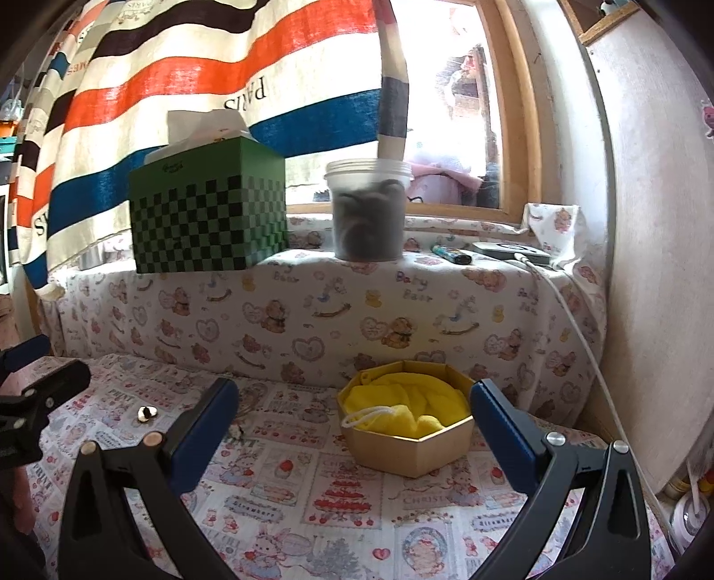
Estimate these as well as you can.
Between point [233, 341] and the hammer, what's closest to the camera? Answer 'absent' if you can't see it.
absent
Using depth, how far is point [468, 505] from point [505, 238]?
around 33.4 centimetres
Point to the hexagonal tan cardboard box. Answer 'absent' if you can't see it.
[408, 451]
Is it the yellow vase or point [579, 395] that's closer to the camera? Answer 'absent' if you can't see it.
absent
